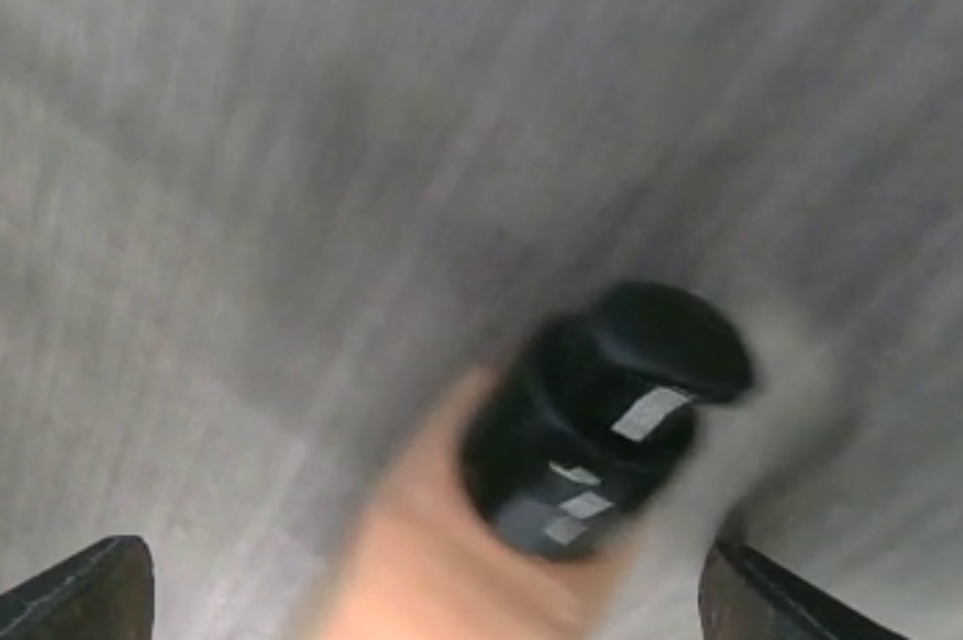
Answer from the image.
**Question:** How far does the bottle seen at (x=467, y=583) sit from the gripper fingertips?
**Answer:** Estimated at 0.017 m.

